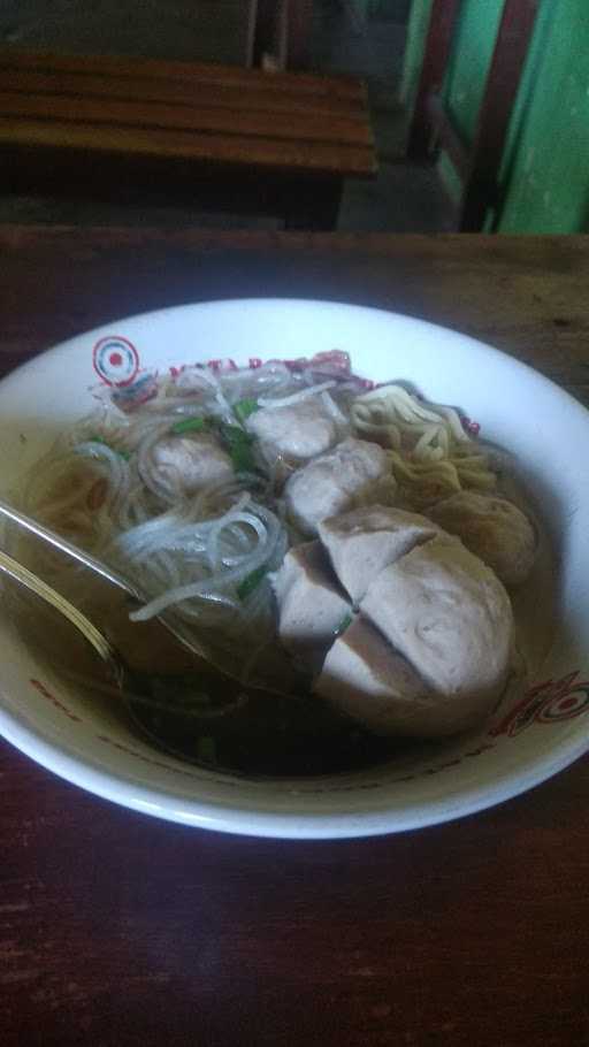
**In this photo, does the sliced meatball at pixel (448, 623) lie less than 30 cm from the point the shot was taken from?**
No.

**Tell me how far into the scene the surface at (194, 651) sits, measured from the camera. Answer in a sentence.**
Judging by eye, the surface at (194, 651) is 46.8 cm from the camera.

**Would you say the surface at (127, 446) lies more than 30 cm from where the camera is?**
Yes.

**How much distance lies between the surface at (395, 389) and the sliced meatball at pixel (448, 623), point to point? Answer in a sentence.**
Between the surface at (395, 389) and the sliced meatball at pixel (448, 623), the distance is 16.0 cm.

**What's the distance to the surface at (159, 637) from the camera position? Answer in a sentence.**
The picture puts the surface at (159, 637) at a depth of 47.0 cm.

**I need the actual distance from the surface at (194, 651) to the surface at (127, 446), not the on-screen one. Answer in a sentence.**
The vector from the surface at (194, 651) to the surface at (127, 446) has a length of 10.1 cm.

